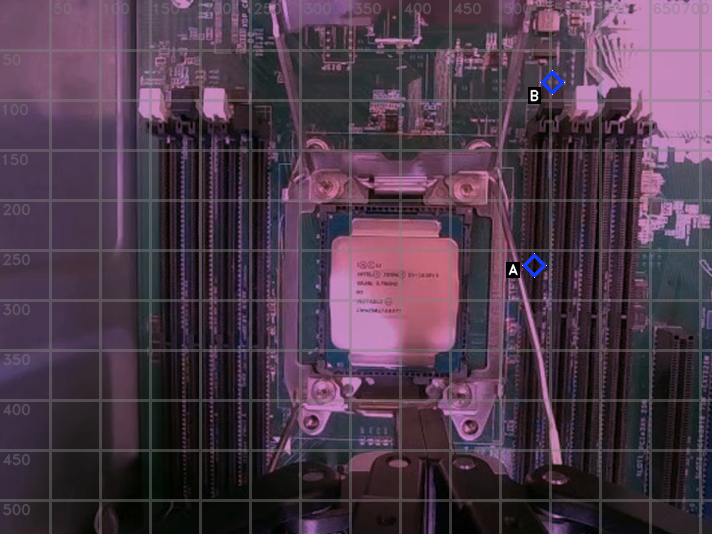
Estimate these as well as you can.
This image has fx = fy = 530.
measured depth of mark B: 17.4 cm
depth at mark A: 17.5 cm
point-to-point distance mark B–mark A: 6.2 cm
